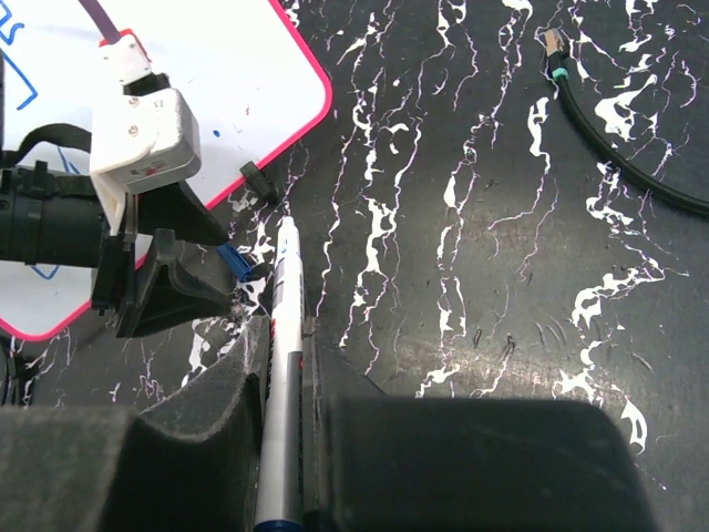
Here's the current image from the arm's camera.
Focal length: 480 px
[request] Ranking the spot at <164, 239> and the spot at <582, 118> by distance from the camera, which comes out farther?
[reply] My answer is the spot at <582, 118>.
[request] Ranking the spot at <350, 379> and the spot at <315, 222> by distance from the camera, which comes out farther?
[reply] My answer is the spot at <315, 222>.
[request] Ranking the spot at <392, 161> and the spot at <59, 243> by distance from the camera, which comes out farther?
[reply] My answer is the spot at <392, 161>.
[request] Give the depth of the spot at <71, 405> relative to the camera.
[reply] Close to 15.7 inches.
